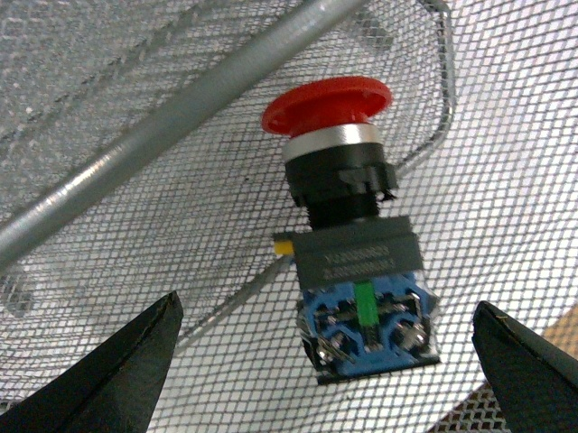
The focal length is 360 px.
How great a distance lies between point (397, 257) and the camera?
9.8 cm

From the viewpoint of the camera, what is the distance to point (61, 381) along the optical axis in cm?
6.8

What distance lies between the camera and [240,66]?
0.081 m

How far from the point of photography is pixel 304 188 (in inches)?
4.16

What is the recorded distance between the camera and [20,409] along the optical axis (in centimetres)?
6.1

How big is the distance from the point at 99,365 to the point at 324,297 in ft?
0.183

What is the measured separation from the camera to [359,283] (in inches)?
3.87

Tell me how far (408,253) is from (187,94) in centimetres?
7.0

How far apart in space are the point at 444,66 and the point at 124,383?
6.14 inches

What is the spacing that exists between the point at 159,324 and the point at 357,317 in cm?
5.2

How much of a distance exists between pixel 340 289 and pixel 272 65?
59 mm

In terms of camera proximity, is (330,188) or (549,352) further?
(330,188)

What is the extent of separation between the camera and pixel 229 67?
81mm

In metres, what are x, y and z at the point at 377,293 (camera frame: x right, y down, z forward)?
(0.024, 0.020, 0.098)

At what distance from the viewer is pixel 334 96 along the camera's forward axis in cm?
10.4

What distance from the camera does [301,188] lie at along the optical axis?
0.350 feet

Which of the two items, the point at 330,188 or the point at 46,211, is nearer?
the point at 46,211

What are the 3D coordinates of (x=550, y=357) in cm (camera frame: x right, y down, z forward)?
(5.7, 2.9, 7.7)

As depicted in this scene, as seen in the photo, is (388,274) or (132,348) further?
(388,274)

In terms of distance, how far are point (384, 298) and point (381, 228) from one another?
0.75 inches

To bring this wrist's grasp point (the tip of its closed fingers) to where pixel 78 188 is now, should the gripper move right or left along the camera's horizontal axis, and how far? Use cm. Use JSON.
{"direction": "left", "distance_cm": 5.7}

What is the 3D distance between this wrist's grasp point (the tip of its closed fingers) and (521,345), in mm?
49

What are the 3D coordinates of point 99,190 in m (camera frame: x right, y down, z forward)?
(-0.044, -0.007, 0.084)

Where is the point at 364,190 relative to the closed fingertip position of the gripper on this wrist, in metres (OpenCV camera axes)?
(0.012, -0.030, 0.000)
